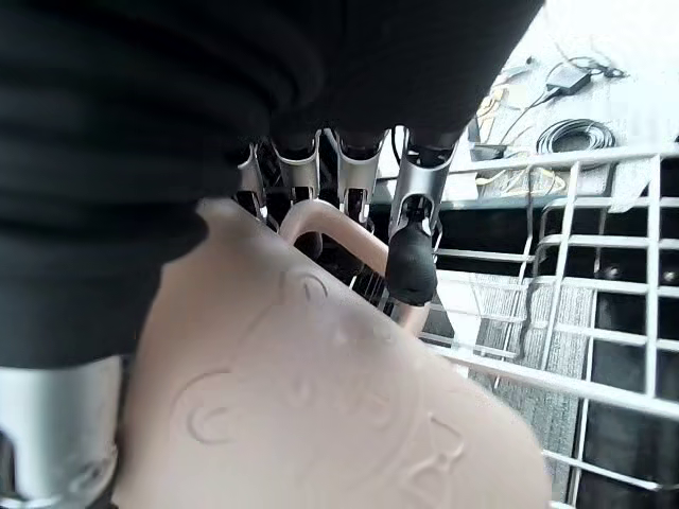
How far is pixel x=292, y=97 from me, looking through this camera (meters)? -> Its depth is about 0.065 m.
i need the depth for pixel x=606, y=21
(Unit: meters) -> Roughly 0.949 m.
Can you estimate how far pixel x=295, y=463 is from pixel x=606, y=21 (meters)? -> They're about 1.412 m apart.
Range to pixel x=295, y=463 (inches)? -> Around 2.9 in.
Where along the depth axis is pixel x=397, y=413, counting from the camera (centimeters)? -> 8.5 cm or so.
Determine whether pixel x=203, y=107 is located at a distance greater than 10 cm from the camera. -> no
